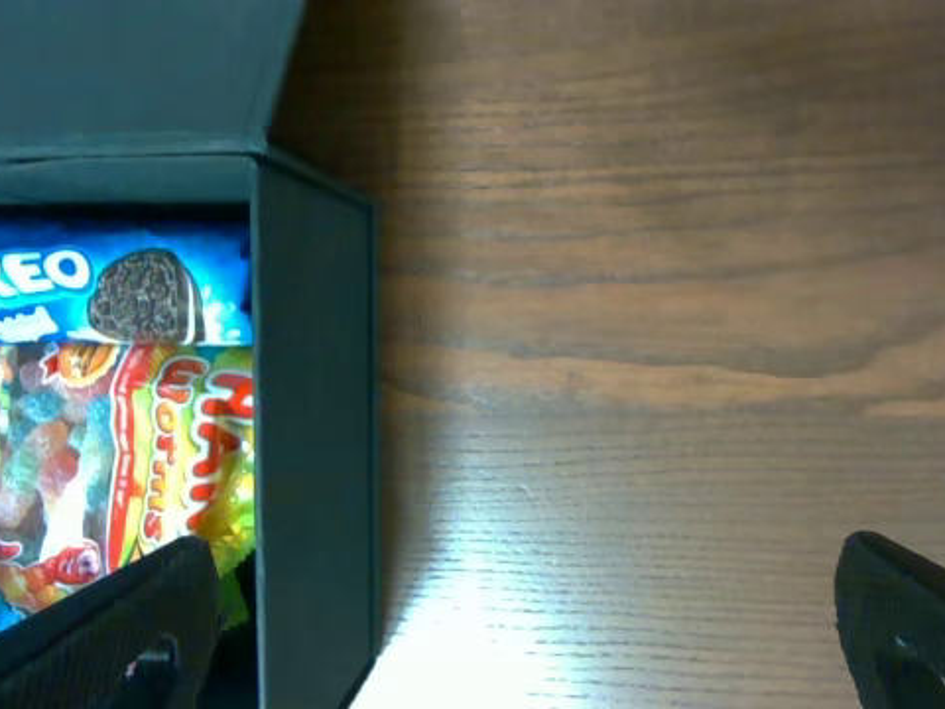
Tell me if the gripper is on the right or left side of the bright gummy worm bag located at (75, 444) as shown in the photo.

Right.

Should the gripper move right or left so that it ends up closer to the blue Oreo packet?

Left.

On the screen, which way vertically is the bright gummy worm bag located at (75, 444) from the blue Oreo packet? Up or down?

Down.

